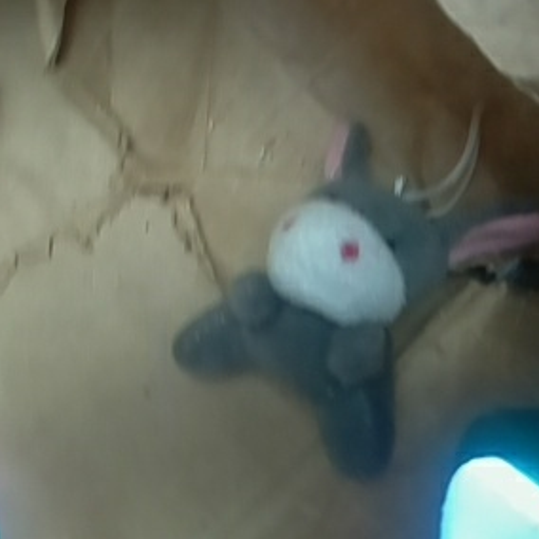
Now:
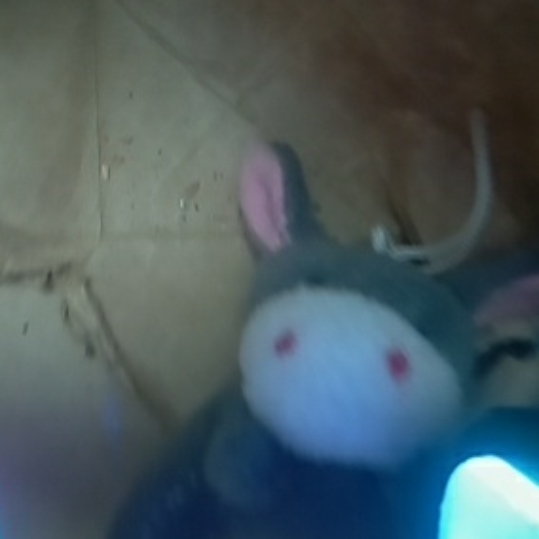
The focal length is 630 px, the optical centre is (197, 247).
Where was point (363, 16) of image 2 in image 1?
[401, 29]
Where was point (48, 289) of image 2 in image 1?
[165, 201]
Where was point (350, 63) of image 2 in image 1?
[393, 61]
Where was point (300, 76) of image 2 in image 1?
[358, 68]
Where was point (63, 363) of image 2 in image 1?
[170, 250]
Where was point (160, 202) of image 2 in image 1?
[248, 149]
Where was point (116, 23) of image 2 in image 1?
[230, 20]
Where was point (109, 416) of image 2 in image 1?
[197, 289]
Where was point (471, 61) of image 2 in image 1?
[467, 68]
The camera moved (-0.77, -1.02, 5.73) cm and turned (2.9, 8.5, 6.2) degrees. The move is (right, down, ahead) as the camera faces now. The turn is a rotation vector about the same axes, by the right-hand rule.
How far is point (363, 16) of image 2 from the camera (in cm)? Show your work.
Same point in image 1: (401, 29)
Lens distortion: small
Without the rotation = (401, 29) rotated by (-2.9, -8.5, -6.2) degrees = (278, 56)
Parallax in x = 278 - 363 = -85 px
Pixels from centre = 278 - 197 = 81 px
Depth = (focal length * move right - pixels from centre * move ahead) / parallax = (630 * (-0.77) - 81 * 5.73) / (-85) = (-485.1 - 464.13) / (-85) = -949.23 / (-85) = 11.2 cm
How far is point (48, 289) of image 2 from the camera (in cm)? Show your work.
Same point in image 1: (165, 201)
Lens distortion: small
Without the rotation = (165, 201) rotated by (-2.9, -8.5, -6.2) degrees = (67, 241)
Parallax in y = 241 - 289 = -48 px
Pixels from centre = 241 - 247 = -6 px
Depth = (focal length * move down - pixels from centre * move ahead) / parallax = (630 * (-1.02) - (-6) * 5.73) / (-48) = (-642.6 - (-34.38)) / (-48) = -608.22 / (-48) = 12.7 cm
